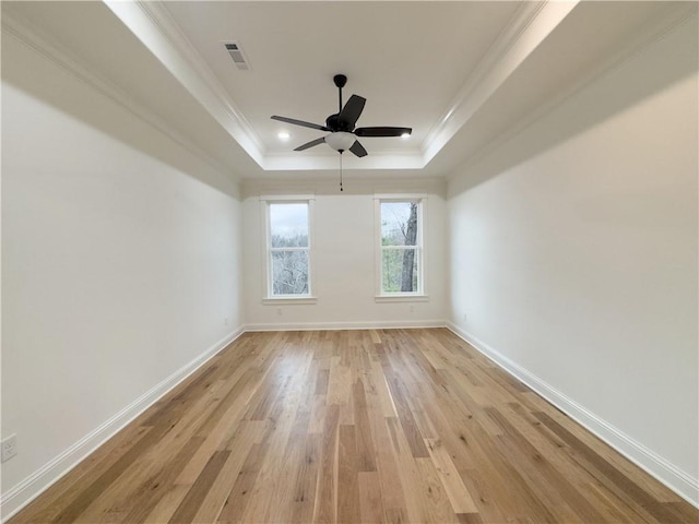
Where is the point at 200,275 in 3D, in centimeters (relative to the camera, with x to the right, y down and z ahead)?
(-181, 17, 340)

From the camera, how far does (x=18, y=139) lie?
1.50 m

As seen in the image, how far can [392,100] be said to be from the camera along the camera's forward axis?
296 centimetres

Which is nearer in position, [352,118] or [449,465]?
[449,465]

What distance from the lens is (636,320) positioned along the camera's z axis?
5.73 ft

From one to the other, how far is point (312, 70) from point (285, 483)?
303 centimetres

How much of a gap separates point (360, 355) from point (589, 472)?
235cm

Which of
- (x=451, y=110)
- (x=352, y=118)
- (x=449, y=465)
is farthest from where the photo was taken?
(x=451, y=110)

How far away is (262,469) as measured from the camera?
1699 mm

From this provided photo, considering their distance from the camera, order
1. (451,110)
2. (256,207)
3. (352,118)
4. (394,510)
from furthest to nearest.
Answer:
(256,207), (451,110), (352,118), (394,510)

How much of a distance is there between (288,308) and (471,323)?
2979 millimetres

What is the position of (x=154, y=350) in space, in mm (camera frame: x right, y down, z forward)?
(-1775, 810, 2547)

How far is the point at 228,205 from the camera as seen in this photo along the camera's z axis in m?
4.33

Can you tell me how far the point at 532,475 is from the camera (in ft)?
5.34

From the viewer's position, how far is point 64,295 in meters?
1.73

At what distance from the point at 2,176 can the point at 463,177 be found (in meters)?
4.59

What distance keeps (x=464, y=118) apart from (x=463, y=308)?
269cm

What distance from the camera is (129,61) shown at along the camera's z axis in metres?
1.86

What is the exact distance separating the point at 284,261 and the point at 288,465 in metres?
3.68

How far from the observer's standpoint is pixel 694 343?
1.46m

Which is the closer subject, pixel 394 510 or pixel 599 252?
pixel 394 510

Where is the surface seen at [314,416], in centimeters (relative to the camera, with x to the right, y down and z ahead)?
(-29, 125, 226)

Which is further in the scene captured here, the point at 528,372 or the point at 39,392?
the point at 528,372
